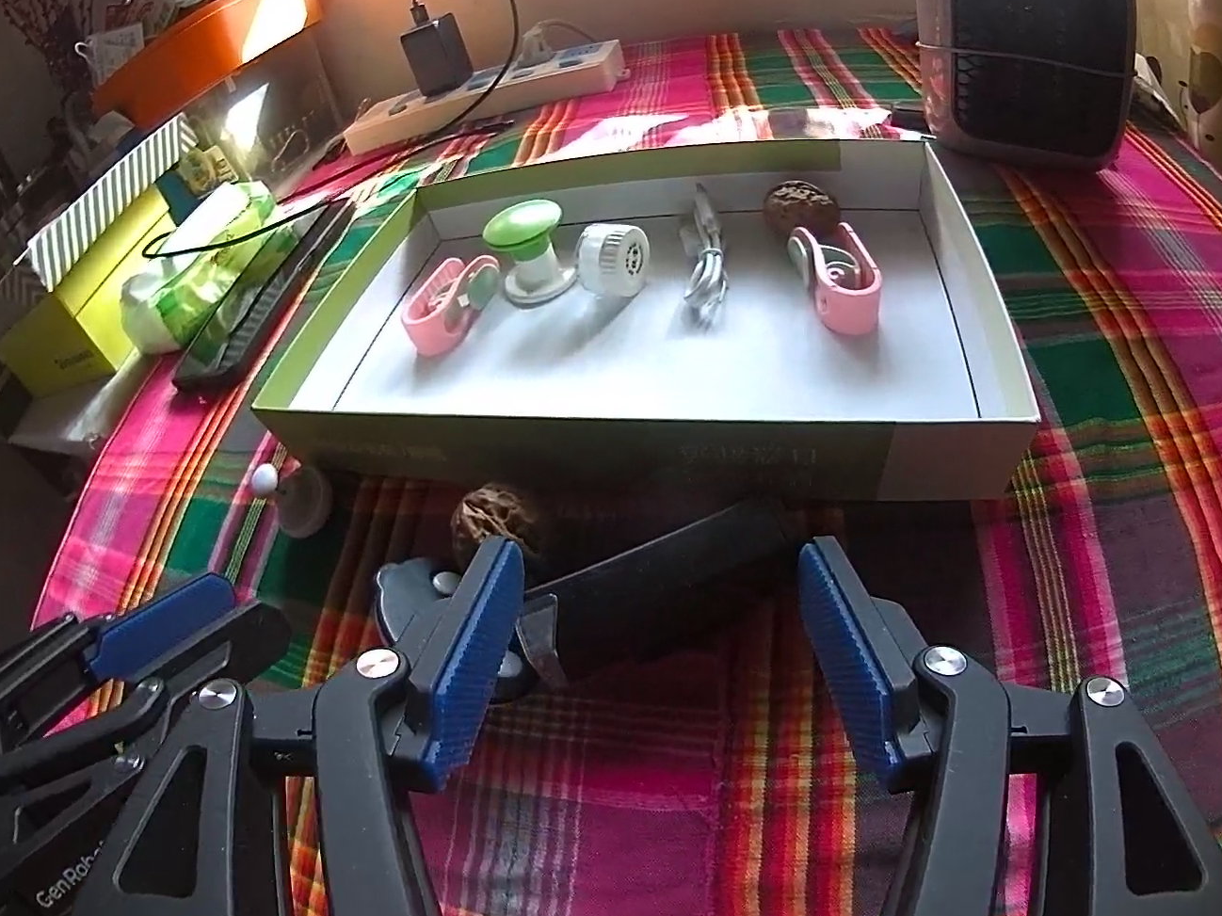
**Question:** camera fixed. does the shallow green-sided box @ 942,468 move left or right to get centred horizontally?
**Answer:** left

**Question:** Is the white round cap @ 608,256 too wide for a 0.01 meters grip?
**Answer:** Yes.

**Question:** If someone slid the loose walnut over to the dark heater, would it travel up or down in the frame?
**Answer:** up

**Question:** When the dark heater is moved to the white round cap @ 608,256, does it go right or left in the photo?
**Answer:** left

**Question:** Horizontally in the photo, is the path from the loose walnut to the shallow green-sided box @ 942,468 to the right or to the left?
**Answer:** right

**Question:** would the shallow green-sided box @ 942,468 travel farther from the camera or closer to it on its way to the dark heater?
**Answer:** farther

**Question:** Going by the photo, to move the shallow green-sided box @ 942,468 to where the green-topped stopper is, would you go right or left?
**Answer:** left

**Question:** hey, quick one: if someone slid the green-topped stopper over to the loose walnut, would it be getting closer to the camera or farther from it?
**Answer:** closer

